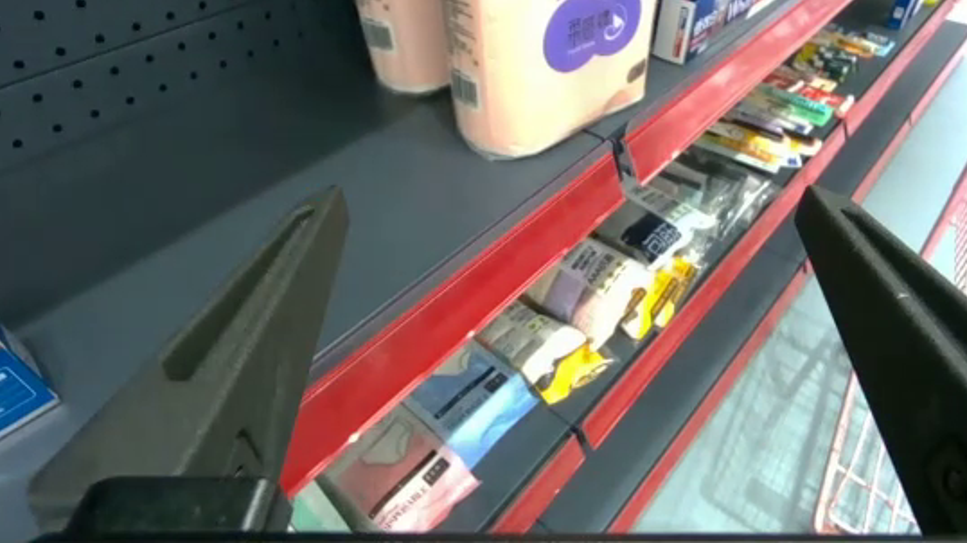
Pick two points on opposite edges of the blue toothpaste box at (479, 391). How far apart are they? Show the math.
True size ≈ 11.2 cm
Endpoints: (438, 433), (506, 366)
Apparent size = sqrt((506 - 438)^2 + (433 - 366)^2) = 95 px
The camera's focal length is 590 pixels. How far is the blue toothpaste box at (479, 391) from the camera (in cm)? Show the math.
Depth = focal length * true size / apparent size = 590 * 11.2 / 95 = 69.6 cm
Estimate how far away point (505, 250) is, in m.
0.360
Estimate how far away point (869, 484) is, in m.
1.148
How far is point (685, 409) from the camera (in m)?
1.160
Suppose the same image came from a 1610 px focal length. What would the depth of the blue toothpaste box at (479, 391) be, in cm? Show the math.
Depth = focal length * true size / apparent size = 1610 * 11.2 / 95 = 189.8 cm
